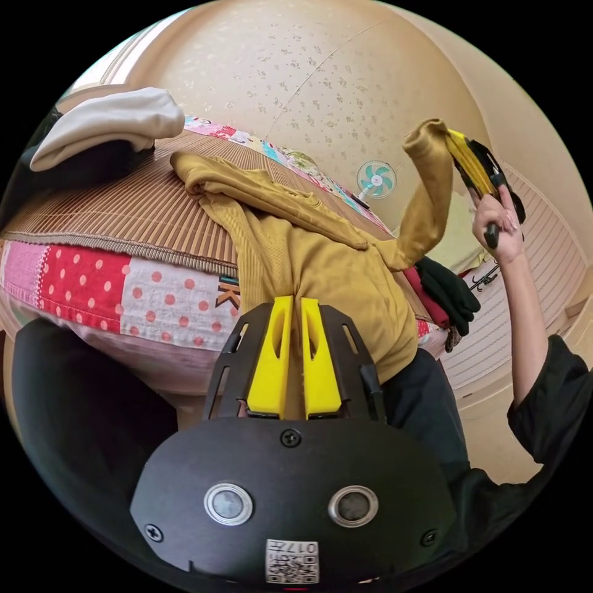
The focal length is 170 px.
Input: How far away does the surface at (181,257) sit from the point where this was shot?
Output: 15.6 cm
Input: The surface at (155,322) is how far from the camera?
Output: 13.7 cm
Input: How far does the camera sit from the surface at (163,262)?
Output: 14.5 cm
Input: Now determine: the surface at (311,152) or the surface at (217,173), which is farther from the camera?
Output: the surface at (311,152)
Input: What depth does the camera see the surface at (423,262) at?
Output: 81.0 cm
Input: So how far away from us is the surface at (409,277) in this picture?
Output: 82.3 cm
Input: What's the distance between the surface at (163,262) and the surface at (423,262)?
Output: 107.5 cm
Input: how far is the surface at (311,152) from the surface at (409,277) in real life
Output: 171.7 cm
